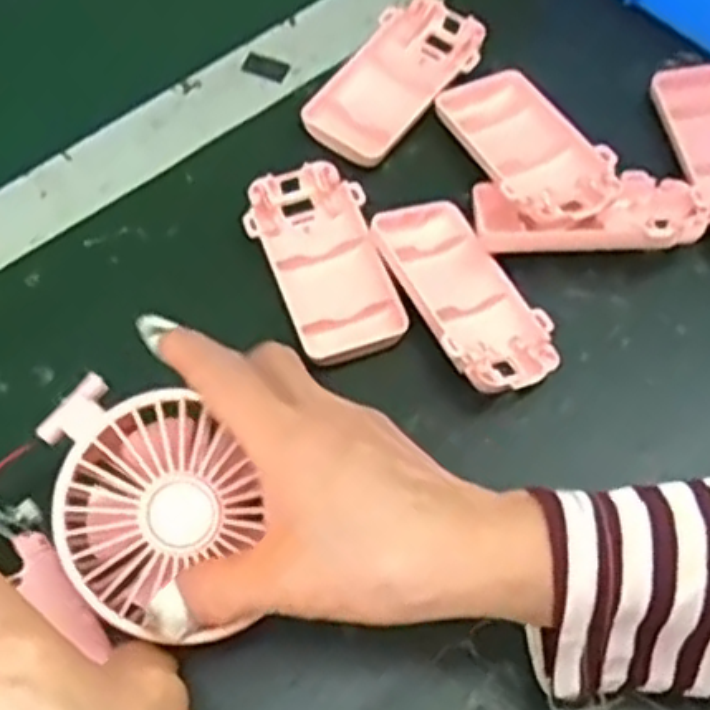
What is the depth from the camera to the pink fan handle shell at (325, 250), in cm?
43.3
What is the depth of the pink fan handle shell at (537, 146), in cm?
44.6
